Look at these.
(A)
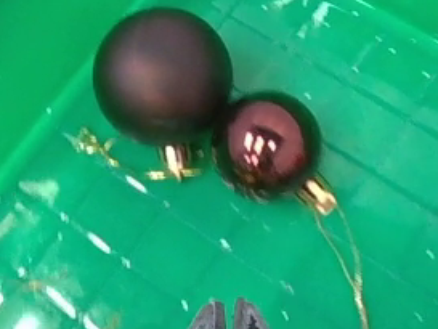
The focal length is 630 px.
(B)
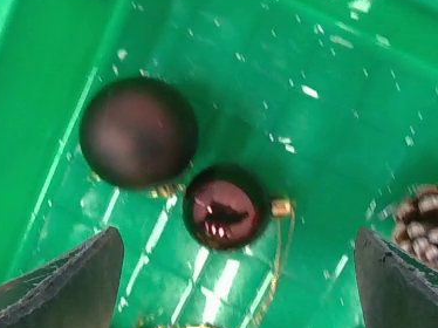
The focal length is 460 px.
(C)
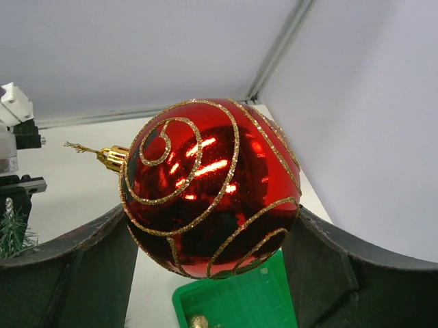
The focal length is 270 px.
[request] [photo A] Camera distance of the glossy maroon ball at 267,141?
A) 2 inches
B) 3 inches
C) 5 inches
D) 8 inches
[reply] D
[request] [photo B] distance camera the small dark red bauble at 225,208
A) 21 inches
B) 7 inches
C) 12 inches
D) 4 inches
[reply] B
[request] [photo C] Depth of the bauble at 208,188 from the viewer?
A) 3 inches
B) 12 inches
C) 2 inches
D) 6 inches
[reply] A
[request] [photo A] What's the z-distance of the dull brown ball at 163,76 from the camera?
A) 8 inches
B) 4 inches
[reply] A
